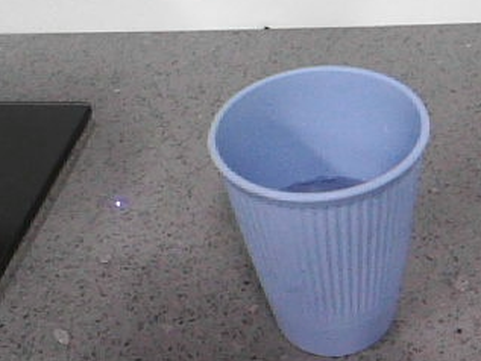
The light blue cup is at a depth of 0.32m.
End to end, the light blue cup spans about 0.12m.
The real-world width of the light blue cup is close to 0.07m.
